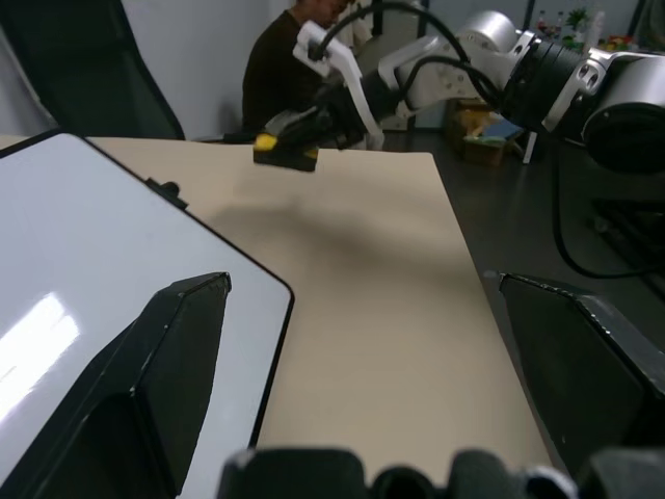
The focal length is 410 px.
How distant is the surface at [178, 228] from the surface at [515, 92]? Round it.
28 centimetres
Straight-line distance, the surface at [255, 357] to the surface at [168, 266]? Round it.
8 centimetres
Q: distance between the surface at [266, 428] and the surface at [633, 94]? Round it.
32 centimetres
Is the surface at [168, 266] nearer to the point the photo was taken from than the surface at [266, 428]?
Nope
